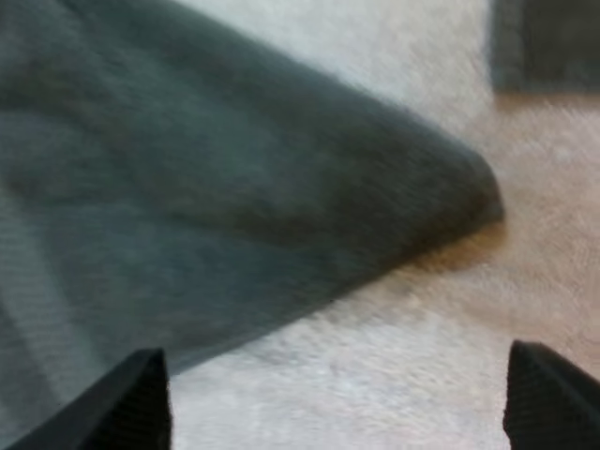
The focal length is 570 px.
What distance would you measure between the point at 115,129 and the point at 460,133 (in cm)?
16.4

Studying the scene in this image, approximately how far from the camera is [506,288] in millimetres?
268

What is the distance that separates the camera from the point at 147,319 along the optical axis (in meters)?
0.285

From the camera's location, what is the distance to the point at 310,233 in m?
0.271

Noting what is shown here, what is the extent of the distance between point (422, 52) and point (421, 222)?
78mm

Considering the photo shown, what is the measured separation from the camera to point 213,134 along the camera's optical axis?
27.3cm

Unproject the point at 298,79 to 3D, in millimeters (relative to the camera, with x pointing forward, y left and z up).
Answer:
(270, 4, 73)

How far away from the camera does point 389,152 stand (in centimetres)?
26.7

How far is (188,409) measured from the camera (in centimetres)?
28.7

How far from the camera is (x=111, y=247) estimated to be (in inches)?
11.15

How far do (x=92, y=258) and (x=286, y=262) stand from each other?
9.7 centimetres

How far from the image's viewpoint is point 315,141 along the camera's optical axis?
270 millimetres

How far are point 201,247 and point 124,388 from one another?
0.193 metres

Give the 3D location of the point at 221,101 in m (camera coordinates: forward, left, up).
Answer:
(0.273, 0.040, 0.063)

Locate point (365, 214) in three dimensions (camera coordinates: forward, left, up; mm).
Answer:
(268, -27, 9)

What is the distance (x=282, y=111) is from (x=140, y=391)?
0.198 m

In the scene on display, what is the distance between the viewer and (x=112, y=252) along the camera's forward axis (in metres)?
0.283

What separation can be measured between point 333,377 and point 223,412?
5.8 cm
